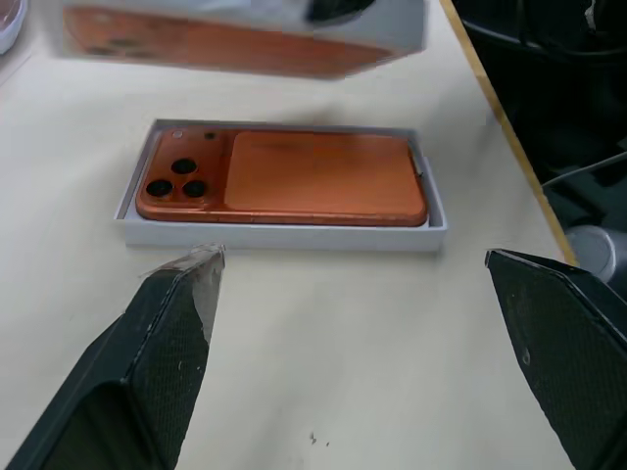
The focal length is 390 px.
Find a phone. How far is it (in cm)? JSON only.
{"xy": [206, 175], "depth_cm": 21.6}
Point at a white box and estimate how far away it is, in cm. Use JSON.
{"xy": [142, 230], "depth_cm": 19.8}
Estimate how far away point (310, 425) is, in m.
0.152
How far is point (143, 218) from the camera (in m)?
0.206
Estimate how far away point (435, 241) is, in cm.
20.6
